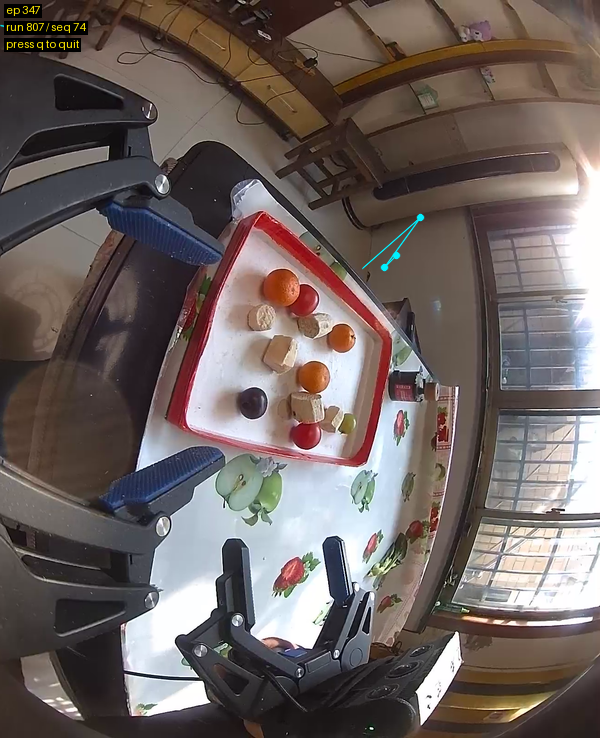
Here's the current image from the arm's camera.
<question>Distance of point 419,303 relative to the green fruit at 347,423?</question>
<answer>The distance is about 158.8 centimeters.</answer>
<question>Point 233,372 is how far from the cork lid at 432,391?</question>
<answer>Best guess: 36.9 centimeters.</answer>
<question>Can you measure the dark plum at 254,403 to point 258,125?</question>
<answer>167.2 centimeters or so.</answer>
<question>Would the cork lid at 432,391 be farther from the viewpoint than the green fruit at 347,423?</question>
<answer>yes</answer>
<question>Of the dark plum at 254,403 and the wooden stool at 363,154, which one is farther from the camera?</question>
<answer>My answer is the wooden stool.</answer>
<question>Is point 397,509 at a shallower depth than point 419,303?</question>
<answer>yes</answer>
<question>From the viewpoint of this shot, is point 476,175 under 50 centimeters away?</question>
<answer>no</answer>
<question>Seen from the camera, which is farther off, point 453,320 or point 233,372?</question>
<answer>Point 453,320 is more distant.</answer>
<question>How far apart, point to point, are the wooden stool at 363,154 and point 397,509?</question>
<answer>Around 153.5 centimeters, point to point.</answer>
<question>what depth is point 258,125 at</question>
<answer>Looks like 121.7 centimeters.</answer>
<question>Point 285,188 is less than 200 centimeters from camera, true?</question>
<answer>yes</answer>
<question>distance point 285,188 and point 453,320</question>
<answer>Close to 125.2 centimeters.</answer>
